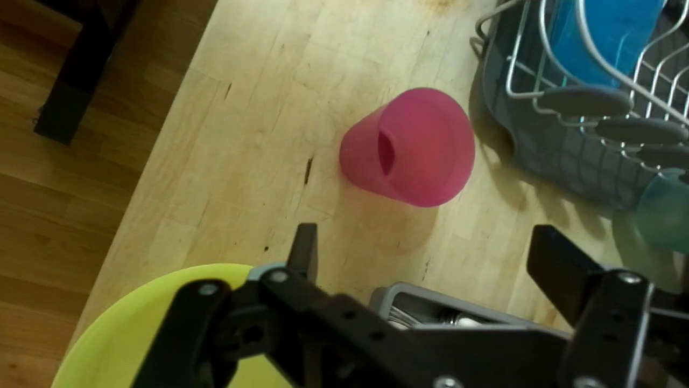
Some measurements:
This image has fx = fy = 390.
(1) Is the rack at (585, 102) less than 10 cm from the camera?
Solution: No.
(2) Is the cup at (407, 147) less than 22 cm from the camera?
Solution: No.
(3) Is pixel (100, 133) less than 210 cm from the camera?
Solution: Yes.
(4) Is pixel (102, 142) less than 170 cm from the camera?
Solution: Yes.
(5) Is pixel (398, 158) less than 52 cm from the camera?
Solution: Yes.
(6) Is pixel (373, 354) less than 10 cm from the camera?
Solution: Yes.
